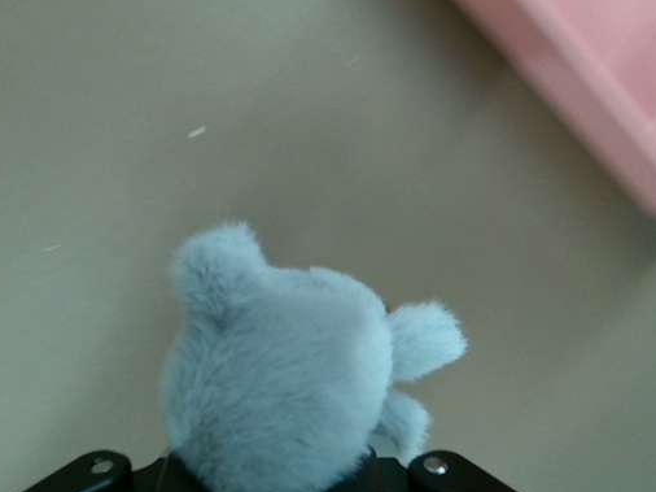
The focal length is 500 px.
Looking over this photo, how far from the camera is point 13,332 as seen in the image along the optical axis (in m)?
0.369

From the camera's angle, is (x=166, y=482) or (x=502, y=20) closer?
(x=166, y=482)

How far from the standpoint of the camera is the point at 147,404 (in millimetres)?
403

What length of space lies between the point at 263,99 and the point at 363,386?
24.6 cm

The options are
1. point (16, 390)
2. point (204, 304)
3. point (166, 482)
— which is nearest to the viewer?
point (166, 482)

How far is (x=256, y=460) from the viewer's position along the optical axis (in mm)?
117

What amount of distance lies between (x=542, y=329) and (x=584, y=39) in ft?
0.735

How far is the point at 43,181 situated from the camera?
0.333 meters

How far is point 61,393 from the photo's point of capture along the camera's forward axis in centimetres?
39.1

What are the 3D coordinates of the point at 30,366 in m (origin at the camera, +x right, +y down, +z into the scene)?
(-0.226, 0.092, 0.380)

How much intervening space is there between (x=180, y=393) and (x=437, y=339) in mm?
78

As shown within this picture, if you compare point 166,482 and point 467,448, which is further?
point 467,448

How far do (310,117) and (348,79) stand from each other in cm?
3.5

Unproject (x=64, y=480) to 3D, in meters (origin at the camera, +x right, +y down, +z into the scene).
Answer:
(-0.056, 0.050, 0.107)

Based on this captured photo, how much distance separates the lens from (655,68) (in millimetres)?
349

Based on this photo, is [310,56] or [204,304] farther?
[310,56]

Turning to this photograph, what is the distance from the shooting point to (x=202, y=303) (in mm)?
137

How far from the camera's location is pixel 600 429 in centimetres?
46.2

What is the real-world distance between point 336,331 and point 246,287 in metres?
0.028

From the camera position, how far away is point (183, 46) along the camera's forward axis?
313mm

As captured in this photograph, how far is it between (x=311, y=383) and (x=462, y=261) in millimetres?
282

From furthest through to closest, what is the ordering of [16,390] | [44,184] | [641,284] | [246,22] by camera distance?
[641,284] > [16,390] > [44,184] > [246,22]

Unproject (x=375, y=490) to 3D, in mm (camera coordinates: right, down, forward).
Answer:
(10, 50, 103)
